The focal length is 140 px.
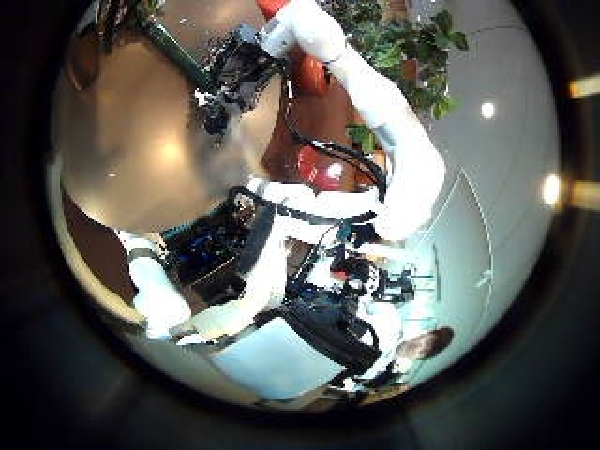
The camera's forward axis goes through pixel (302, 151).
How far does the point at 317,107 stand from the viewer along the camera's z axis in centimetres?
281.3

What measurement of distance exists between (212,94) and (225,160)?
0.205m

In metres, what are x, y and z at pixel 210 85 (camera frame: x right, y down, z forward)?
(-0.210, -0.154, 0.271)

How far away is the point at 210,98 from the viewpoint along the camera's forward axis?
29.6 cm

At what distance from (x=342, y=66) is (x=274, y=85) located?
0.439 metres

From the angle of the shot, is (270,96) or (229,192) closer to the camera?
(229,192)

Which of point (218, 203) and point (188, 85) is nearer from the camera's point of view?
point (188, 85)

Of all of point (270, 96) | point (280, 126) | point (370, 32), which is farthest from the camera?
point (280, 126)

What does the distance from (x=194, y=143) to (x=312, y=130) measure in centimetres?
241.8

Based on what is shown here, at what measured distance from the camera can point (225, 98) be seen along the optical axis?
11.72 inches

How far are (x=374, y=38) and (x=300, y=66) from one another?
1.166 meters

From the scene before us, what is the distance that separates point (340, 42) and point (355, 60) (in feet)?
0.145

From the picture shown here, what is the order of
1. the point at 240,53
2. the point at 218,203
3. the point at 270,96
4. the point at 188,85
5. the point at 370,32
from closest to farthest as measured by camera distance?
the point at 240,53 → the point at 188,85 → the point at 218,203 → the point at 270,96 → the point at 370,32

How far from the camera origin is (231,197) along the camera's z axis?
433 millimetres

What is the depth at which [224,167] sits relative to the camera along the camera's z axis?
0.416m

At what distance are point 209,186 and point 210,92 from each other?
26.8cm

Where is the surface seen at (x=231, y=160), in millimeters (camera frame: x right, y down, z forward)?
(-234, 27, 439)

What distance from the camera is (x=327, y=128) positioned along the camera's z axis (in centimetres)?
333.5

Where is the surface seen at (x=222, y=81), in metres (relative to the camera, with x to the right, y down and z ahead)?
(-0.174, -0.153, 0.262)

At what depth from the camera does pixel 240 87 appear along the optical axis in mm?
295

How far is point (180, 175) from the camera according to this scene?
29.5 cm

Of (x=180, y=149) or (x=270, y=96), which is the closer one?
(x=180, y=149)

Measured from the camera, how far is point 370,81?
0.716 ft
